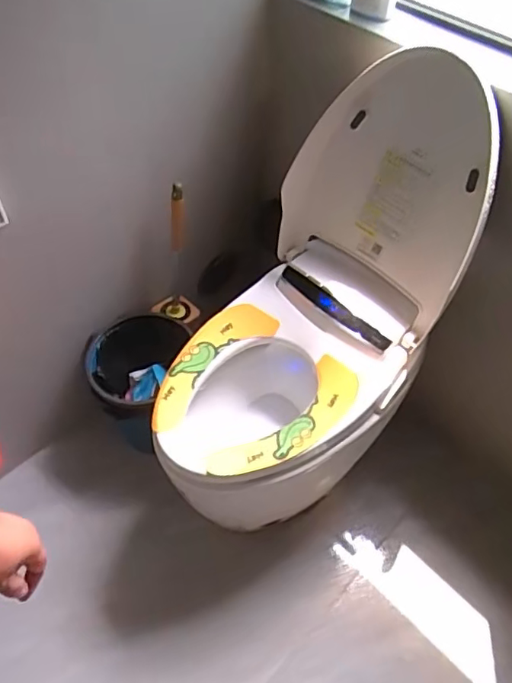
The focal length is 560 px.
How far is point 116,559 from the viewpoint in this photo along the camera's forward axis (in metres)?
1.34

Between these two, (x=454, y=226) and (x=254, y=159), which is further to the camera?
(x=254, y=159)

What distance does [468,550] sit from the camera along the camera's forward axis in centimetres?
136.3

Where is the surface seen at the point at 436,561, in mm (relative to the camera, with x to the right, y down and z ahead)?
(431, 522, 1345)

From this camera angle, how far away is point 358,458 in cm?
135.9

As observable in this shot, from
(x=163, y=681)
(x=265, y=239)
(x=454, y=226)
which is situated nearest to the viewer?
(x=454, y=226)

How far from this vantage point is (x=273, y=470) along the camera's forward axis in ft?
3.34

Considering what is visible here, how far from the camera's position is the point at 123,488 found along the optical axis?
55.62 inches

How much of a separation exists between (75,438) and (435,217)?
1013 millimetres

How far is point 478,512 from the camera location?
1370 millimetres

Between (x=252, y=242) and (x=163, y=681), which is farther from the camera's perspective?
(x=252, y=242)

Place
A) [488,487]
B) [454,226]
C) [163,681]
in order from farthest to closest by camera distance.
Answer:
[488,487], [163,681], [454,226]

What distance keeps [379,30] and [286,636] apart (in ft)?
4.06

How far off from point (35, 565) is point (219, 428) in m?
0.67

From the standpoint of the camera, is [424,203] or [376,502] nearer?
[424,203]

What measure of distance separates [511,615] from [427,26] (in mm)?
1279

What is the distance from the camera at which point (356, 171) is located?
1.06 metres

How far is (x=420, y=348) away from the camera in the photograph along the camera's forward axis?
1106 mm

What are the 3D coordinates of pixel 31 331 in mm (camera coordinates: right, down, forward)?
(-490, -23, 1253)

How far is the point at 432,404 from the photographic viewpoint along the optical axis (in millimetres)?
1392

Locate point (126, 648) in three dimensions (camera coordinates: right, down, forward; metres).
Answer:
(-0.272, 0.646, 1.246)

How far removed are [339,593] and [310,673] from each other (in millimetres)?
167

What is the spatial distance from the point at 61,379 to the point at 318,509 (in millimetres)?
690
